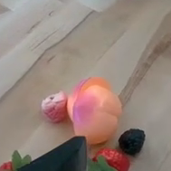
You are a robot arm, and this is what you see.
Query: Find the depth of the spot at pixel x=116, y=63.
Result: 360 millimeters
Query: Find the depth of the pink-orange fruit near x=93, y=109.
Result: 270 millimeters
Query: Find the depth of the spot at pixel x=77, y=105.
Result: 277 millimeters
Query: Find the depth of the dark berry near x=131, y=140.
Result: 277 millimeters
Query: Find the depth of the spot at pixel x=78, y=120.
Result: 273 millimeters
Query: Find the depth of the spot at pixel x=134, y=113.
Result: 315 millimeters
